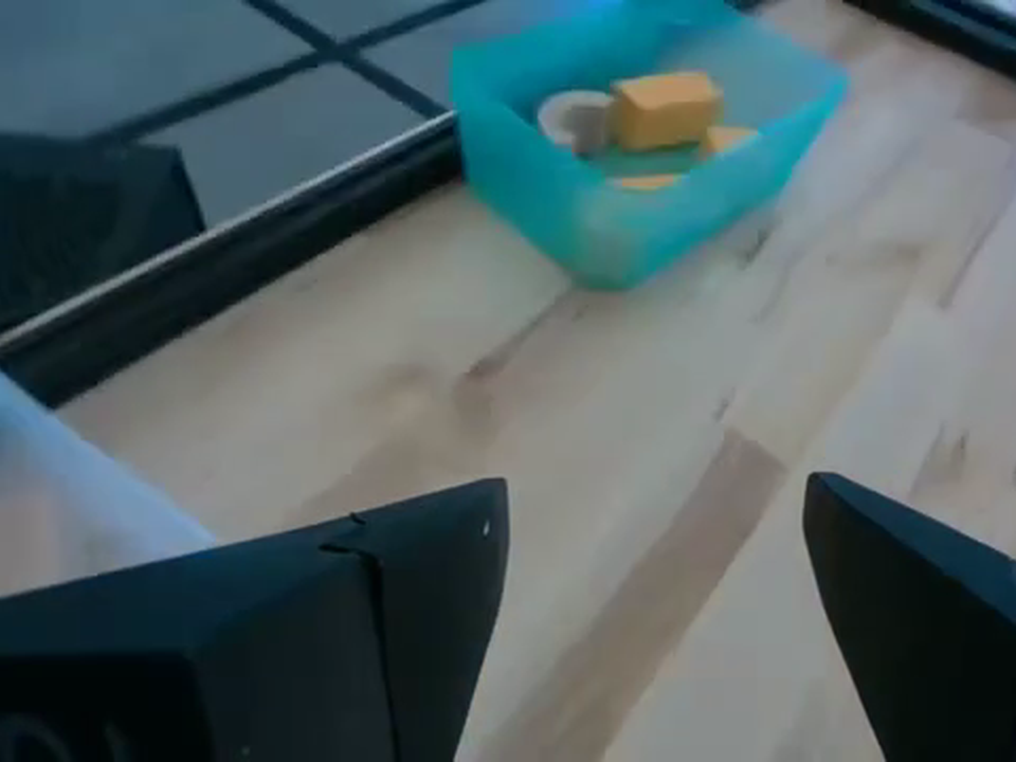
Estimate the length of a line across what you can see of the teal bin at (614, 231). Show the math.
True size: about 20.4 cm
Edges: (475, 191), (835, 67)
Size in pixels = sqrt((835 - 475)^2 + (191 - 67)^2) = 381 px
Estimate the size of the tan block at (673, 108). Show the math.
True size: about 6.5 cm
Edges: (611, 118), (720, 102)
Size in pixels = sqrt((720 - 611)^2 + (118 - 102)^2) = 110 px
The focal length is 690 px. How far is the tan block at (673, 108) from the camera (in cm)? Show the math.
Depth = focal length * true size / size in pixels = 690 * 6.5 / 110 = 40.8 cm
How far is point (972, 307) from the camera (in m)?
0.37
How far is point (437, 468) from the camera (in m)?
0.26
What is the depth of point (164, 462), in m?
0.24
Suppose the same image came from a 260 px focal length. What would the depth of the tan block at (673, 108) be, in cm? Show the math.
Depth = focal length * true size / size in pixels = 260 * 6.5 / 110 = 15.4 cm
